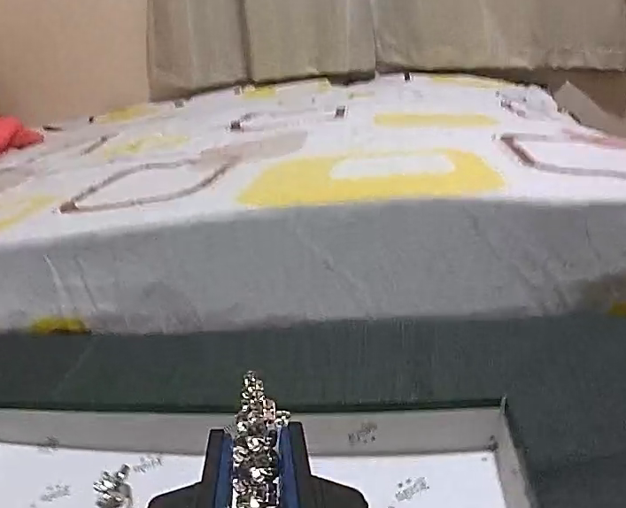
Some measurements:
Please report the distance between the lens and pixel [143, 123]. Use centimeters. Leave out the unit.
141.9
What is the distance between the camera and pixel [288, 168] (centimeters)? Leave out the unit.
62.8
Find the depth of pixel [275, 64]. Use centimeters. Leave out the unit.
173.9
What's the distance between pixel [109, 500] and pixel [275, 64] (centimeters)? Leave out the unit.
166.8
What is the distance between the camera and pixel [374, 108] (centimeters)? Leave out the unit.
110.2
Estimate the camera's range to pixel [452, 30]. Use centimeters. Leave out the unit.
161.8
